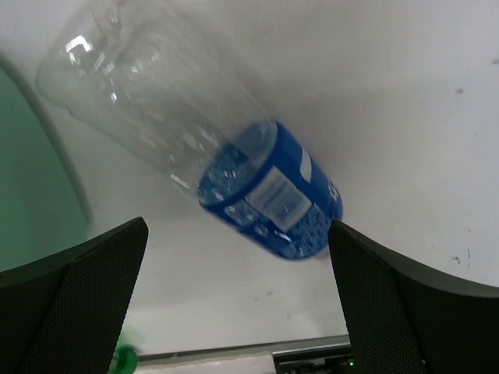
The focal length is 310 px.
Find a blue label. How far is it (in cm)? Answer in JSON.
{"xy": [286, 208], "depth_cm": 16.1}
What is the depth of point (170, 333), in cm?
35.5
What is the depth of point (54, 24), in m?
0.154
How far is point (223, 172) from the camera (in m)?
0.170
